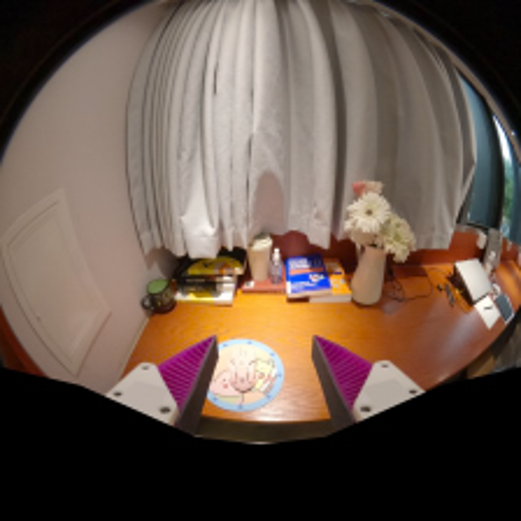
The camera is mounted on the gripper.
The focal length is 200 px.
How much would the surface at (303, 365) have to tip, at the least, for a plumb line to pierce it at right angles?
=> About 0 deg.
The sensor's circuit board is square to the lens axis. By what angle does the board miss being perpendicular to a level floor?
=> About 33 deg.
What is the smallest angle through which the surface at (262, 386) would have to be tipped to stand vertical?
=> About 88 deg.
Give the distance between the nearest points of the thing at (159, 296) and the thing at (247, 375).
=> About 23.5 cm.
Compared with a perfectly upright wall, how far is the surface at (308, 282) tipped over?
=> About 84 deg.
